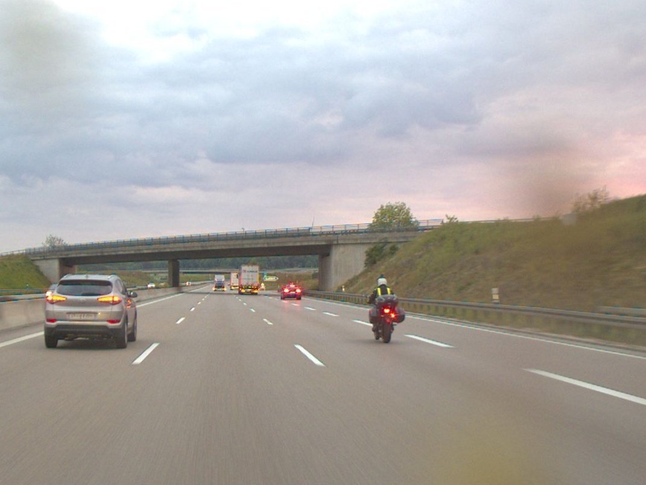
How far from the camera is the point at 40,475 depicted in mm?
7831

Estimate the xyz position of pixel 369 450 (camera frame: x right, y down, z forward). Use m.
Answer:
(0.44, 1.91, 9.39)

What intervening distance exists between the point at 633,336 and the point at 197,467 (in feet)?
75.3

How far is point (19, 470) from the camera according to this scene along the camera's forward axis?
26.5 feet

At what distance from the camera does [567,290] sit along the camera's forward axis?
44.1m

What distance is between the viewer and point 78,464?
8393mm

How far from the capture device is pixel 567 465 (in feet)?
29.1

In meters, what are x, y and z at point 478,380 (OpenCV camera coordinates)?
(2.60, 2.21, 16.56)

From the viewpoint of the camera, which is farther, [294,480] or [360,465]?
[360,465]

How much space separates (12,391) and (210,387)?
298 cm

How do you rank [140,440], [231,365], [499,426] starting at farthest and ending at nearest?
[231,365]
[499,426]
[140,440]

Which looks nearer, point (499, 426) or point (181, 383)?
point (499, 426)

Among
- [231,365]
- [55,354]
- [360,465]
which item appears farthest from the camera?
[55,354]

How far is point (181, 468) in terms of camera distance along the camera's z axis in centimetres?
819

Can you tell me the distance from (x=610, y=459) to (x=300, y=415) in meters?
3.91

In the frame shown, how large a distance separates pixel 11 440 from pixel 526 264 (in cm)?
4913

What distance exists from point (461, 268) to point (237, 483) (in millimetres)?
64973

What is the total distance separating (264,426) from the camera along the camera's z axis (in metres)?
11.0

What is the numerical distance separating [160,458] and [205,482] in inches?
45.9

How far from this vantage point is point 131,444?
9439 mm

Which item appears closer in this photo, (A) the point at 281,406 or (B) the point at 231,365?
(A) the point at 281,406

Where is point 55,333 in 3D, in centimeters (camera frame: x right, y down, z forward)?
(-533, 171, 1904)

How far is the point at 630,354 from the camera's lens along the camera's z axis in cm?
2417
